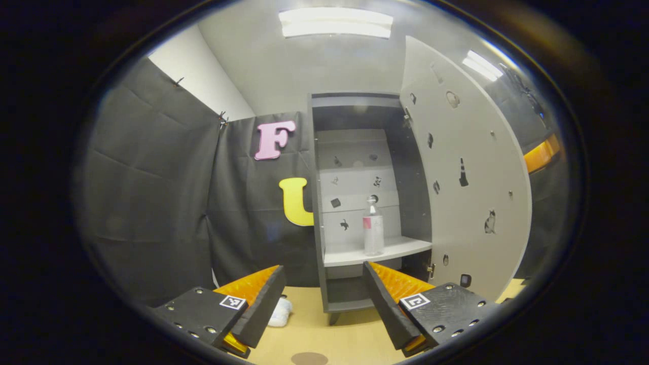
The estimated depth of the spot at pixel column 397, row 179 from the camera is 0.729 m.
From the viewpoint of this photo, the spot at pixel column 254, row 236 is 0.918 m away.
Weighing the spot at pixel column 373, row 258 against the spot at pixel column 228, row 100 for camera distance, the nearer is the spot at pixel column 373, row 258.
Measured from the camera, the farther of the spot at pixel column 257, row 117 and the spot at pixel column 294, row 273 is the spot at pixel column 257, row 117.
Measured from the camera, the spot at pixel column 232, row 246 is 0.883 m away.
